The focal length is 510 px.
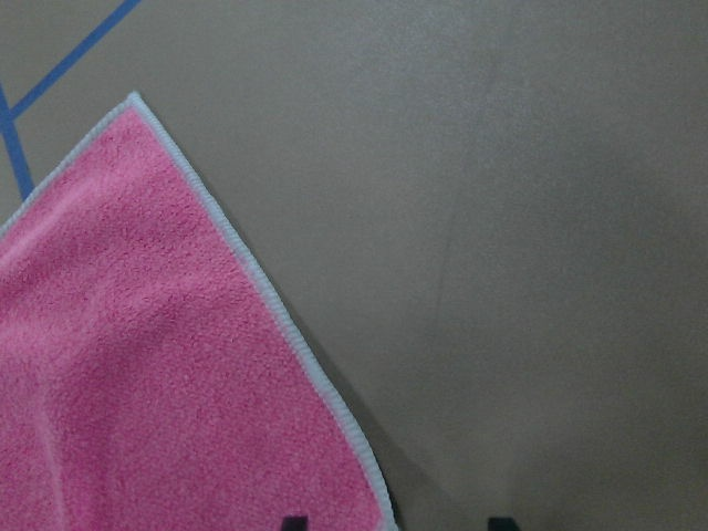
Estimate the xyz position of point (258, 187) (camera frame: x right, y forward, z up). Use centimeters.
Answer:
(-4.2, 22.2, 3.3)

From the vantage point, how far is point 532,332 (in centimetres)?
16.7

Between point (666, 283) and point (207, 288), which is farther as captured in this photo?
point (207, 288)

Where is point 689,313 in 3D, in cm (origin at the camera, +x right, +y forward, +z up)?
(10.0, 15.2, -1.5)

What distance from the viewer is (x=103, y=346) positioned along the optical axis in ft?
0.72

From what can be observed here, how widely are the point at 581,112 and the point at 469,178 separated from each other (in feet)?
0.14

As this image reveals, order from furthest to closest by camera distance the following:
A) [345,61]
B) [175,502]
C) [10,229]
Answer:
[10,229]
[345,61]
[175,502]

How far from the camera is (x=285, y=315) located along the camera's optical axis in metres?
0.20

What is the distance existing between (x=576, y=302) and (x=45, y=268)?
23.7 centimetres

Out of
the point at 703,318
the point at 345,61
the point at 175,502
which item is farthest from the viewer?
the point at 345,61

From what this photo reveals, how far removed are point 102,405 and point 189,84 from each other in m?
0.15

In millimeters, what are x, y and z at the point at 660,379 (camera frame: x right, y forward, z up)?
(91, 151, -34)

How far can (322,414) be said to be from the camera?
0.18m

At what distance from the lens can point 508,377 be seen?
0.546 ft

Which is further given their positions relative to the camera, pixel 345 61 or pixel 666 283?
pixel 345 61

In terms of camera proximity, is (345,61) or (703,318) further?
(345,61)

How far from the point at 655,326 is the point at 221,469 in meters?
0.16

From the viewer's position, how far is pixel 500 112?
0.19 m

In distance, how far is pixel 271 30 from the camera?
0.24 m

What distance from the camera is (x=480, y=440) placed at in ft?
0.54

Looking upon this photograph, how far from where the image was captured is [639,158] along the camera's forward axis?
168 mm

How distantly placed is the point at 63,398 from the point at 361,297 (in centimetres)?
13.8

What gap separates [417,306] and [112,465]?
0.14m
